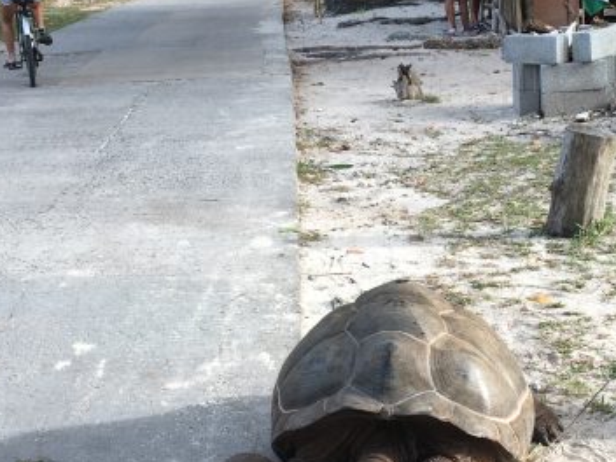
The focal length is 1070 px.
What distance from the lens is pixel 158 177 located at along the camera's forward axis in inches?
278

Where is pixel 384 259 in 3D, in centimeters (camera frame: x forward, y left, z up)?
(530, -38, -14)

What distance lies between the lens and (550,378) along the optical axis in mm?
3832

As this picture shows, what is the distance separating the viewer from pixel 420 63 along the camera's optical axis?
13.0 m

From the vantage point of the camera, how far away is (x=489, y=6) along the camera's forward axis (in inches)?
620

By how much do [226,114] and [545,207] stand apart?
12.8 ft

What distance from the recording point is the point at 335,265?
5.22m

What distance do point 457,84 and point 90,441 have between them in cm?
830

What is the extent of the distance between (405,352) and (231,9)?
67.4ft

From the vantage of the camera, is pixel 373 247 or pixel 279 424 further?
pixel 373 247

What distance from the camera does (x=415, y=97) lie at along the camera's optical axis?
10158 mm

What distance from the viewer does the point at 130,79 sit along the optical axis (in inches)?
468

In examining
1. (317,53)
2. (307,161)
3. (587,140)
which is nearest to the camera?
(587,140)

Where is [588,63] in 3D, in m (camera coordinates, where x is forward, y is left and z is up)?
(8.82, -2.36, 1.40)

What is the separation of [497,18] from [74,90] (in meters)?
6.25

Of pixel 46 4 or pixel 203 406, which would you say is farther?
pixel 46 4

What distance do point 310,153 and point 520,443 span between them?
5.23 m

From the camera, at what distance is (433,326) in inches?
123

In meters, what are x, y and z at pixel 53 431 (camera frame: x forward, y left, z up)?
(3.54, 0.82, -0.65)

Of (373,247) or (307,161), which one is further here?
(307,161)

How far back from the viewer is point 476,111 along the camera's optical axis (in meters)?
9.52

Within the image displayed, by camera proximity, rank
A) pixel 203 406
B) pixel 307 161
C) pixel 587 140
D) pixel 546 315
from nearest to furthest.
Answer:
pixel 203 406, pixel 546 315, pixel 587 140, pixel 307 161

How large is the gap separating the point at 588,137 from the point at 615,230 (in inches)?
21.3
